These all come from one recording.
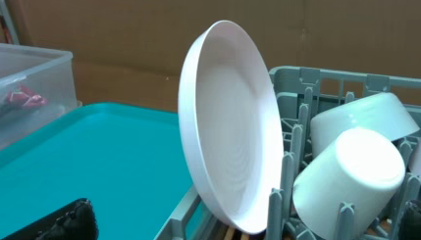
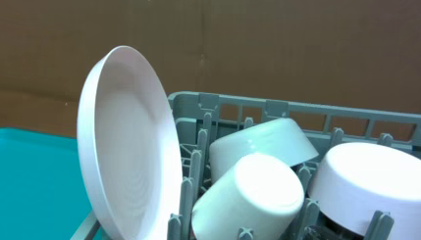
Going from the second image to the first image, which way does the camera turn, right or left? left
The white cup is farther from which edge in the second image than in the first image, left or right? right
